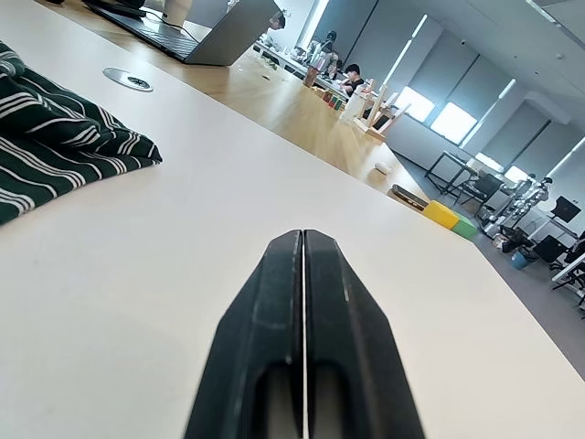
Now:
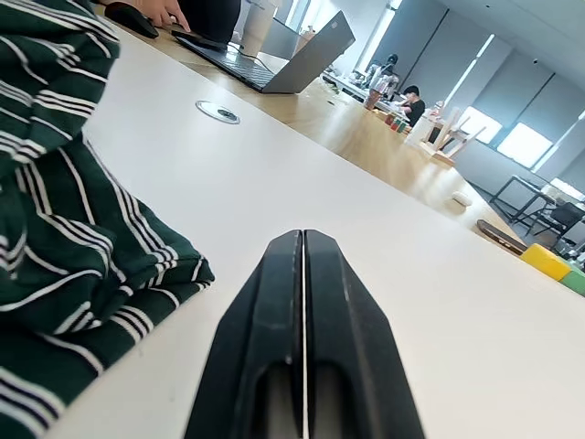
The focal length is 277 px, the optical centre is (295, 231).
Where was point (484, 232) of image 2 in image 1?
[397, 195]
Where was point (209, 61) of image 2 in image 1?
[124, 29]
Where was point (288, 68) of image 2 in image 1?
[212, 37]
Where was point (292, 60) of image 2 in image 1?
[215, 29]
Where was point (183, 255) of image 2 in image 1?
moved
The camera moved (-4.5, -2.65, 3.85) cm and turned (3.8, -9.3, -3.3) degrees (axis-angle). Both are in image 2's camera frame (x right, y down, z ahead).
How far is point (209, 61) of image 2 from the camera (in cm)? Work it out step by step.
In image 1: (124, 29)
Lens distortion: small
Without the rotation = (124, 29) rotated by (-3.8, 9.3, 3.3) degrees = (196, 62)
Shift in x = 196 - 209 = -13 px
Pixels from centre = 196 - 295 = -99 px
Depth = (focal length * move right - pixels from centre * move ahead) / shift = (277 * (-4.5) - (-99) * 3.85) / (-13) = (-1246.5 - (-381.15)) / (-13) = -865.35 / (-13) = 66.6 cm
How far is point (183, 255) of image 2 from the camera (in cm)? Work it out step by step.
In image 1: it moved, so can't triangulate
Depth ~ 15.4 cm
